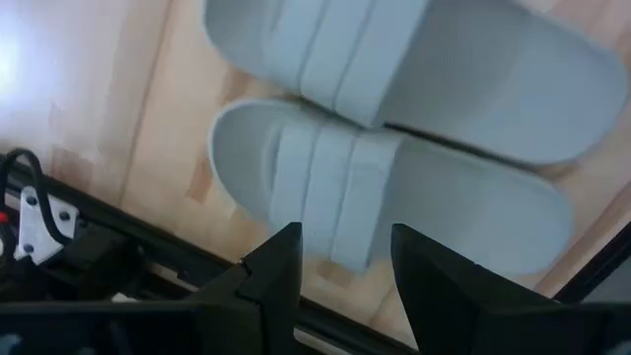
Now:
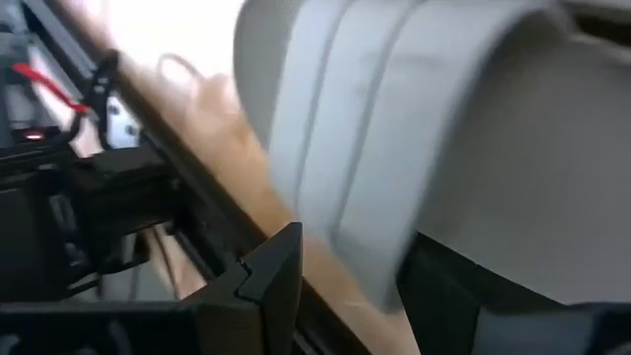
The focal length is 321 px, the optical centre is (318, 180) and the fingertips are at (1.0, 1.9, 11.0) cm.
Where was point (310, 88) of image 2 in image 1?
[302, 182]
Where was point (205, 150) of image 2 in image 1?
[153, 214]
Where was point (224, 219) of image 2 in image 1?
[198, 264]
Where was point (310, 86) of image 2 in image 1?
[302, 181]
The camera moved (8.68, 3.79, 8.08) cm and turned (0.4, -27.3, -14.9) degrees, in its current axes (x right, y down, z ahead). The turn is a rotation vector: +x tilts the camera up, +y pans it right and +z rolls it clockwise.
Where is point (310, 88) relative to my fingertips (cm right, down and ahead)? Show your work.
In image 1: (302, 182)
Lens distortion: small
With the camera's turn undone = (302, 182) rotated by (-0.4, 27.3, 14.9) degrees = (462, 201)
Disparity in x = 462 - 310 = 152 px
Pixels from centre = 462 - 318 = 144 px
Depth = (focal length * move right - pixels from centre * move ahead) / disparity = (321 * 8.68 - 144 * 8.08) / 152 = (2786.28 - 1163.52) / 152 = 1622.76 / 152 = 10.7 cm
Right of the camera = (x - centre x) * depth / focal length = (310 - 318) * 10.7 / 321 = -0.3 cm
Down from the camera = (y - centre y) * depth / focal length = (88 - 180) * 10.7 / 321 = -3.1 cm
From the fingertips = (right, down, depth) - fingertips = (-0.3, -3.1, 10.7) - (1.0, 1.9, 11.0) = (-1.3, -5.0, -0.3) cm
Would closing now pinch that exact spot? no
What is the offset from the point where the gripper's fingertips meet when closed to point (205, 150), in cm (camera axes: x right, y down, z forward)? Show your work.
In image 1: (153, 214)
Lens distortion: small
With the camera's turn undone = (153, 214) rotated by (-0.4, 27.3, 14.9) degrees = (314, 192)
Disparity in x = 314 - 205 = 109 px
Pixels from centre = 314 - 318 = -4 px
Depth = (focal length * move right - pixels from centre * move ahead) / disparity = (321 * 8.68 - (-4) * 8.08) / 109 = (2786.28 - (-32.32)) / 109 = 2818.6 / 109 = 25.9 cm
Right of the camera = (x - centre x) * depth / focal length = (205 - 318) * 25.9 / 321 = -9.1 cm
Down from the camera = (y - centre y) * depth / focal length = (150 - 180) * 25.9 / 321 = -2.4 cm
From the fingertips = (right, down, depth) - fingertips = (-9.1, -2.4, 25.9) - (1.0, 1.9, 11.0) = (-10.1, -4.3, 14.9) cm
Would closing now pinch that exact spot? no
